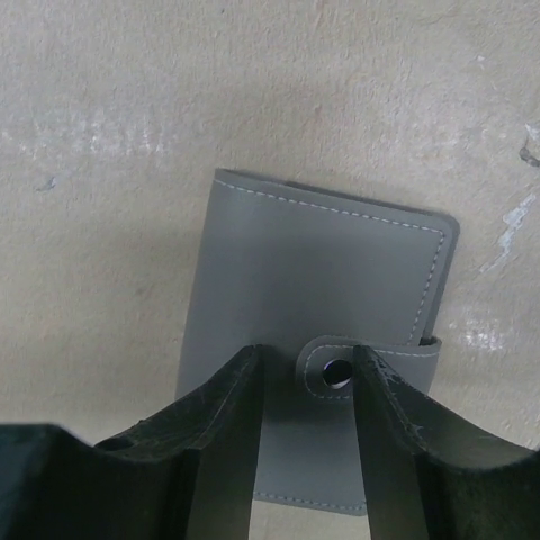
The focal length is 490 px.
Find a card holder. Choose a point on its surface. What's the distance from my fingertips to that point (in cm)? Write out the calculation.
Where the fingertips would meet: at (308, 363), depth ≈ 14.8 cm
Card holder: at (324, 261), depth ≈ 15.7 cm
Ahead = object depth − fingertip depth = 15.7 − 14.8 = 0.9 cm
Right of the fingertips ≈ 0.5 cm
Down from the fingertips ≈ -3.1 cm
Total distance = √(ahead² + right² + down²) = √(0.9² + 0.5² + (-3.1)²) = 3.3 cm
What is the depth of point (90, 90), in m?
0.148
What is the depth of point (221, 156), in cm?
15.4
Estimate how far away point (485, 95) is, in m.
0.151
